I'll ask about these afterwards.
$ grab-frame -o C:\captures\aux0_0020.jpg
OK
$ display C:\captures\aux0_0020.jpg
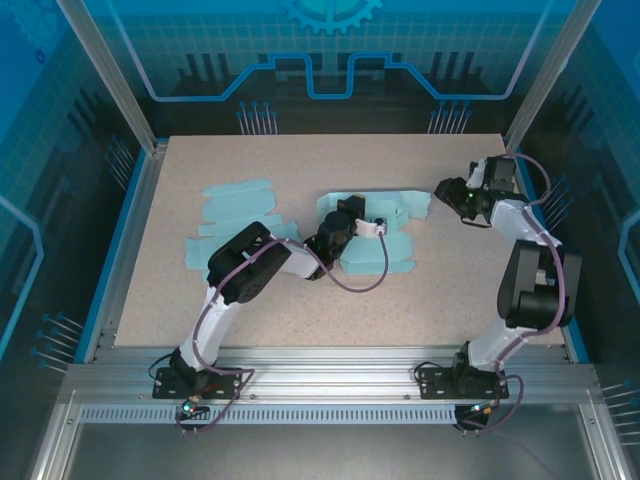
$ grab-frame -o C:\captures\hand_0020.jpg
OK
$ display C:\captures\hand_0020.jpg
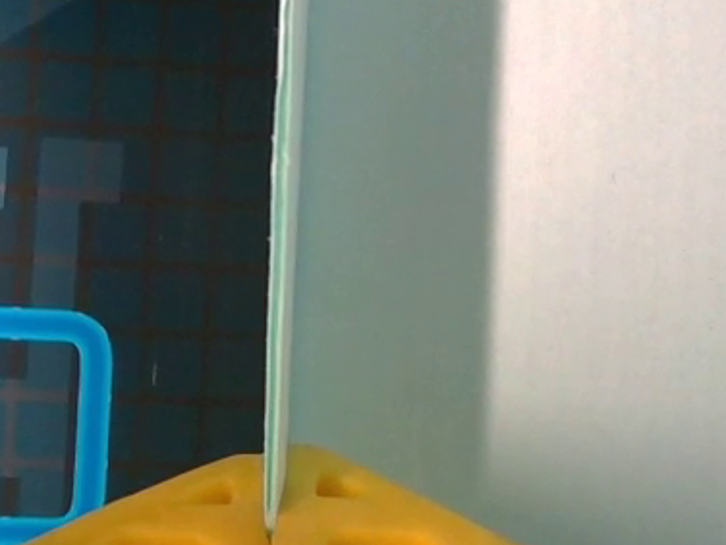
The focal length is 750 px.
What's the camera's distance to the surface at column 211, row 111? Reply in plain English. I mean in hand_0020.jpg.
Close to 412 millimetres.
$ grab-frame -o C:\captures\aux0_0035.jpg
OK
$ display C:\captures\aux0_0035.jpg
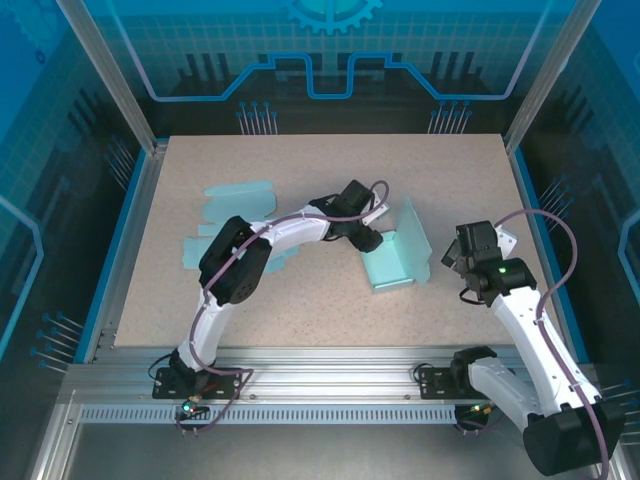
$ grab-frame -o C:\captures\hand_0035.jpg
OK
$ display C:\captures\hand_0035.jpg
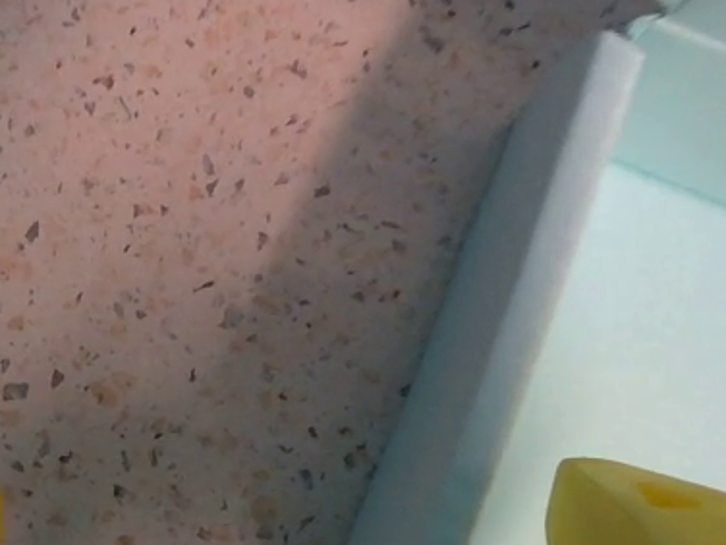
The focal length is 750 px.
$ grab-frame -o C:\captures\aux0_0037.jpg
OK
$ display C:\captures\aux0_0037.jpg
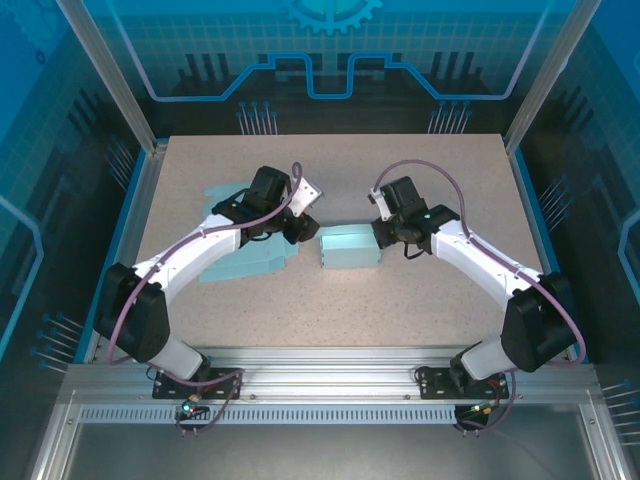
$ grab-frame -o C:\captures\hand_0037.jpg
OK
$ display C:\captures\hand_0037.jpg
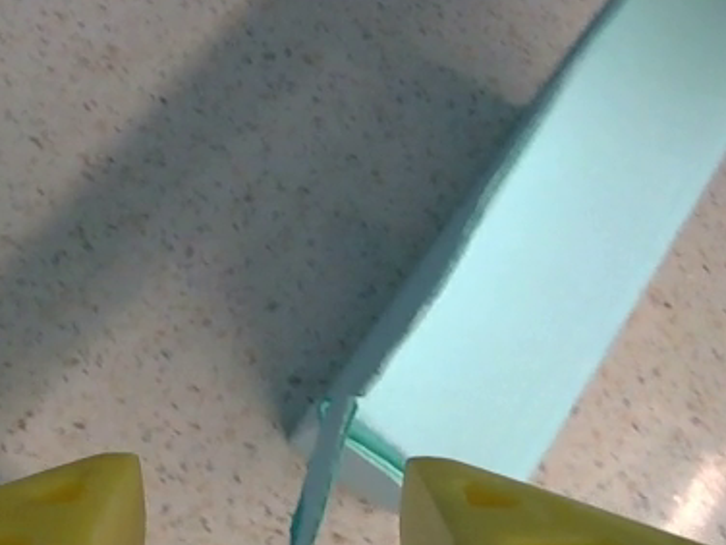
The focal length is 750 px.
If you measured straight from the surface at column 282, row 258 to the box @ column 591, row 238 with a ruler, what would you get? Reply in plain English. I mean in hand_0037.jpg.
122 millimetres
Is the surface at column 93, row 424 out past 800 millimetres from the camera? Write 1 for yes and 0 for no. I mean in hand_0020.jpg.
0
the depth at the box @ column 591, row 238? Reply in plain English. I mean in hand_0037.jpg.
Looks like 175 millimetres.
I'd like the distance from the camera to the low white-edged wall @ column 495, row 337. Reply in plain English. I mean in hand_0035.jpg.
96 millimetres.
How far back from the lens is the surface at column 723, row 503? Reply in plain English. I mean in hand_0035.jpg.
The camera is 83 millimetres from the surface at column 723, row 503.
